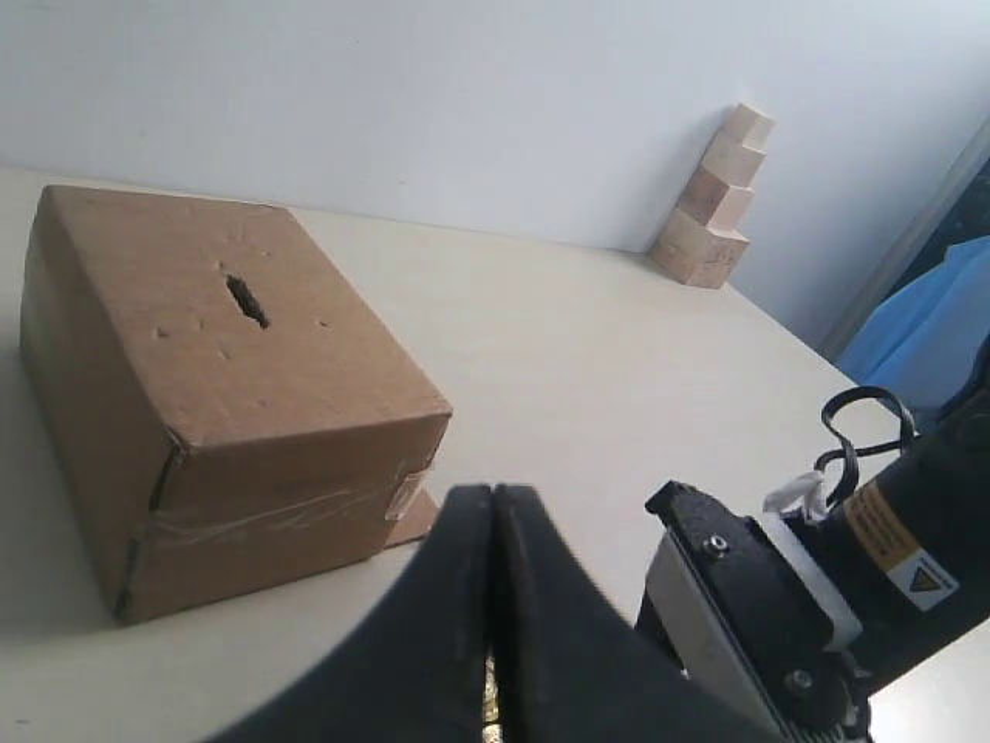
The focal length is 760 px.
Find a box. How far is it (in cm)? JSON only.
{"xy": [217, 387], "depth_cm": 30.5}
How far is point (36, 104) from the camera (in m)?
0.567
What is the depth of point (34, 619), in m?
0.308
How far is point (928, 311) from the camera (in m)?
1.879
